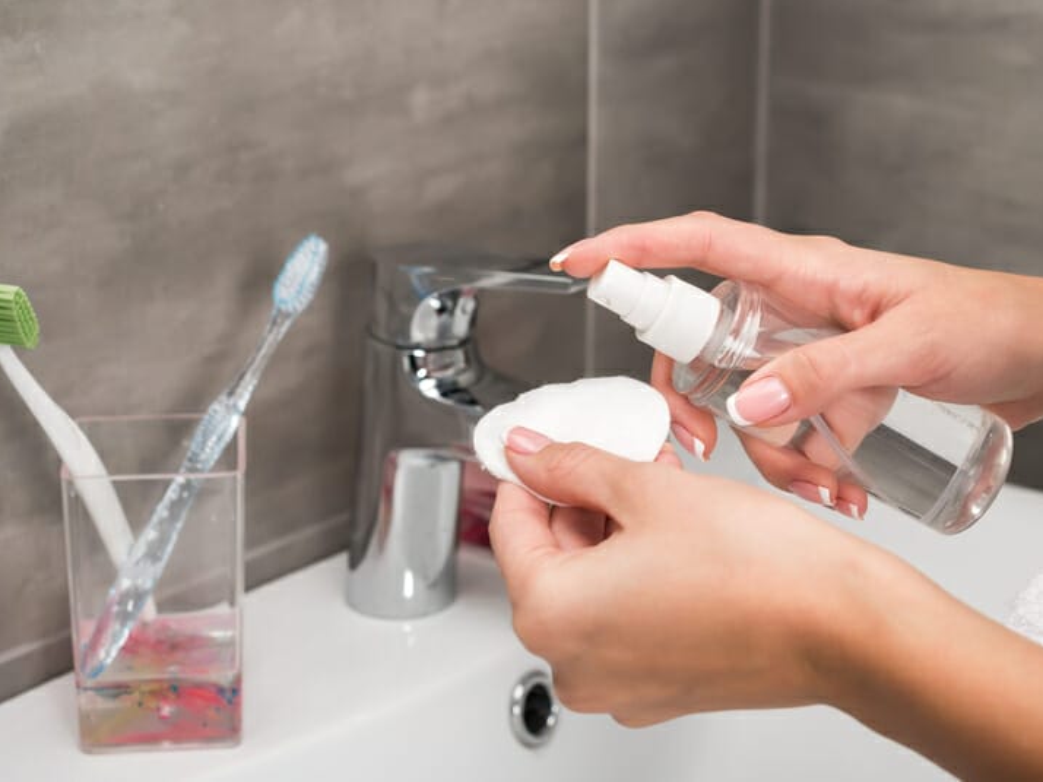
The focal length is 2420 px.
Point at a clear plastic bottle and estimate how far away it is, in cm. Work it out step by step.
Location: (769, 328)
Edge pixels: (596, 275), (994, 494)
Size in pixels = √((994 - 596)² + (494 - 275)²) = 454 px
True size ≈ 14.2 cm
Depth = focal length × true size / size in pixels = 2420 × 14.2 / 454 = 75.7 cm
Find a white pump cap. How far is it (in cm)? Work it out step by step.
Location: (658, 309)
Edge pixels: (595, 276), (712, 336)
Size in pixels = √((712 - 595)² + (336 - 276)²) = 131 px
True size ≈ 3.9 cm
Depth = focal length × true size / size in pixels = 2420 × 3.9 / 131 = 72.0 cm
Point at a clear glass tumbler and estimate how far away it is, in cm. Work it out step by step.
Location: (183, 605)
Edge pixels: (154, 418), (165, 746)
Size in pixels = √((165 - 154)² + (746 - 418)²) = 328 px
True size ≈ 10.9 cm
Depth = focal length × true size / size in pixels = 2420 × 10.9 / 328 = 80.4 cm
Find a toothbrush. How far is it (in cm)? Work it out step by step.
Location: (199, 462)
Edge pixels: (85, 677), (322, 238)
Size in pixels = √((322 - 85)² + (677 - 238)²) = 499 px
True size ≈ 16.6 cm
Depth = focal length × true size / size in pixels = 2420 × 16.6 / 499 = 80.5 cm
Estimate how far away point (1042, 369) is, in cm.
78.2
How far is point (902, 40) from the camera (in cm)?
103.8
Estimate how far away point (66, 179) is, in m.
0.80
